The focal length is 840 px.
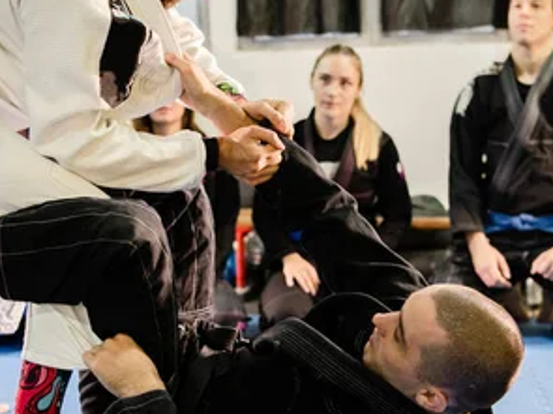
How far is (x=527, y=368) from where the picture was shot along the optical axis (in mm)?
3288

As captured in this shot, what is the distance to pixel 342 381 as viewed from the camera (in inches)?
62.3

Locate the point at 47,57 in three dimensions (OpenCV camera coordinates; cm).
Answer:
(-47, -31, 172)

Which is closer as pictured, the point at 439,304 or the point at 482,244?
the point at 439,304

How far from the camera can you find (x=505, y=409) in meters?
2.72

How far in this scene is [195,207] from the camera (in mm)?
2452

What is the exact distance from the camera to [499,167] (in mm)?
4099

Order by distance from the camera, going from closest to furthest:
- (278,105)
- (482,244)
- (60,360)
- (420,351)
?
(420,351), (60,360), (278,105), (482,244)

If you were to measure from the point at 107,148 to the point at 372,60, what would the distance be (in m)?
4.19

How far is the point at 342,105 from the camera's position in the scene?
13.4 feet

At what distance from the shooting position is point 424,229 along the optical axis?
4.84 meters

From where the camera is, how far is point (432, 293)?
1.55 m

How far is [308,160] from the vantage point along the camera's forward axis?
6.84ft

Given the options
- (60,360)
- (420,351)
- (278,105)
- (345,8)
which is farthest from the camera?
(345,8)

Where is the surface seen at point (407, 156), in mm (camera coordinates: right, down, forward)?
(896, -346, 5754)

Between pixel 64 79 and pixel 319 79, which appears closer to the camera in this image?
pixel 64 79

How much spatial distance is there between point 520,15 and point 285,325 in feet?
8.98

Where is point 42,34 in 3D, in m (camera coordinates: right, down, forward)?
(-0.49, -0.36, 1.73)

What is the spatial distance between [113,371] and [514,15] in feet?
9.91

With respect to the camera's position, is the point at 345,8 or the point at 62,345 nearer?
the point at 62,345

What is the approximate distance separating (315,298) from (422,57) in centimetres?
251

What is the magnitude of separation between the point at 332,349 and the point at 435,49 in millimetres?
4373

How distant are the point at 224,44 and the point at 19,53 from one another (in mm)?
4037
